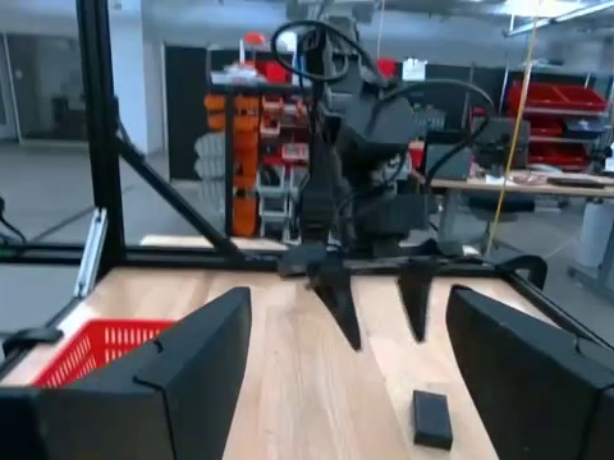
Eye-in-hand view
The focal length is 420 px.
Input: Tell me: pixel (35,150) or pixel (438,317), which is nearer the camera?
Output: Between pixel (35,150) and pixel (438,317), the lens is nearest to pixel (438,317).
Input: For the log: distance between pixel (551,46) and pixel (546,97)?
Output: Taking depth into account, pixel (551,46) and pixel (546,97) are 0.65 metres apart.
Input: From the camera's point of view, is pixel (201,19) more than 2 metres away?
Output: yes
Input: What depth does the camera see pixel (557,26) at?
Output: Relative to the camera, pixel (557,26) sits at a depth of 4.65 metres.
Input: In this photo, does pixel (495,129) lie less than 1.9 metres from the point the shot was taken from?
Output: no
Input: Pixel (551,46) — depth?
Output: The image puts pixel (551,46) at a depth of 4.70 metres.
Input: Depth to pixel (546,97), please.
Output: The z-distance from the camera to pixel (546,97) is 4.58 metres.
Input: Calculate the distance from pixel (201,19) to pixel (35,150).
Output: The Euclidean distance from pixel (201,19) to pixel (35,150) measures 2.66 metres.
